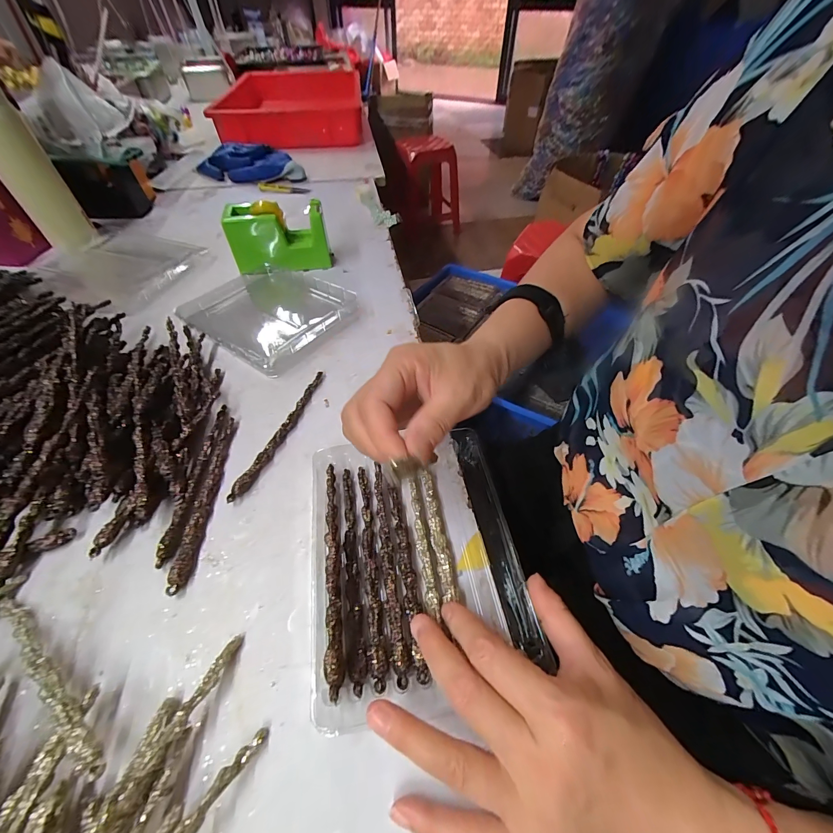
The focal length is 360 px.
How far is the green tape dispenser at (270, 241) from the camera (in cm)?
50.3
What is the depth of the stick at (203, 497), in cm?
29.2
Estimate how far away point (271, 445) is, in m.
0.329
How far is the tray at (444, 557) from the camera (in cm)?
25.8
